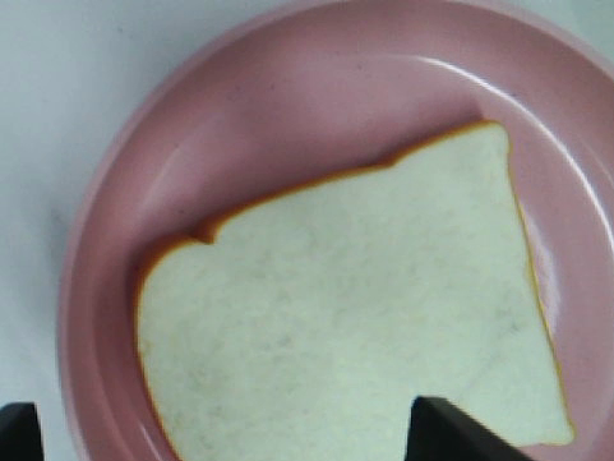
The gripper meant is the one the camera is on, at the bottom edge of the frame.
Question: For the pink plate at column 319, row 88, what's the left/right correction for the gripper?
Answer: 3.3 cm to the right.

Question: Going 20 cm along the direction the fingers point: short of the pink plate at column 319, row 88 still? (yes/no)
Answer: No.

